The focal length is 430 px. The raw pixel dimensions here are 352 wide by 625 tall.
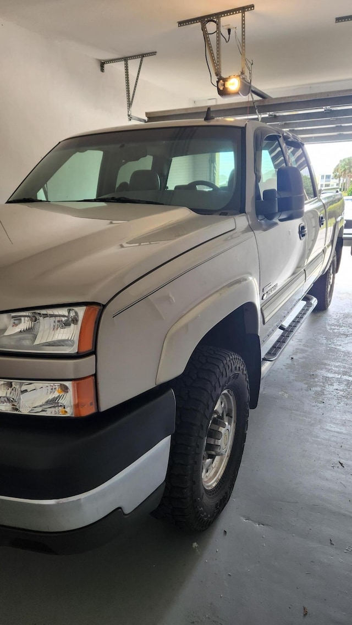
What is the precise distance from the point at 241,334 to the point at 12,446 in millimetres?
1220

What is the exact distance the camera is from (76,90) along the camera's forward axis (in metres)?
6.27

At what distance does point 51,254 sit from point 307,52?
6976mm

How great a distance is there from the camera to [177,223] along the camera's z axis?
5.79 feet

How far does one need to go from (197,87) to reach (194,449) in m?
8.79

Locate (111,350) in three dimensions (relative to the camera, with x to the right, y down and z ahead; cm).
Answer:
(-17, 10, 114)

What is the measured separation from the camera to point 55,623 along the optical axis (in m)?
1.45

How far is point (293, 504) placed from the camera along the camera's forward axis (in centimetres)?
198

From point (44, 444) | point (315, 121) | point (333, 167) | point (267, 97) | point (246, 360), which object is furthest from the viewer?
point (333, 167)

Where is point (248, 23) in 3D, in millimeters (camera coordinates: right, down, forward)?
(906, -3617, 5402)

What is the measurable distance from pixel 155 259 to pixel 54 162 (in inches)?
64.4

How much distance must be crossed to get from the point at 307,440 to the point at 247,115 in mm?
4979

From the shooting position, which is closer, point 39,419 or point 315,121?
point 39,419

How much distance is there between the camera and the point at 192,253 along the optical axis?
153 centimetres

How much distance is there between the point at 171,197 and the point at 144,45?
5.04 metres

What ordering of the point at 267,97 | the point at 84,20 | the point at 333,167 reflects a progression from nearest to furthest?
1. the point at 84,20
2. the point at 267,97
3. the point at 333,167

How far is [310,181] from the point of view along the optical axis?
3936 mm

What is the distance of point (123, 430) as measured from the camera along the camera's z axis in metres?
1.17

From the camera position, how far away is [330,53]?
6.72 meters

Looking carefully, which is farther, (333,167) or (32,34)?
(333,167)

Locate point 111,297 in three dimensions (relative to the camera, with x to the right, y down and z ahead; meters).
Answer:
(-0.17, -0.04, 1.16)

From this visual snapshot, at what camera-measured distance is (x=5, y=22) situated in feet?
16.6

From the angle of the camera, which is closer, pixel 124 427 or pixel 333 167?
pixel 124 427
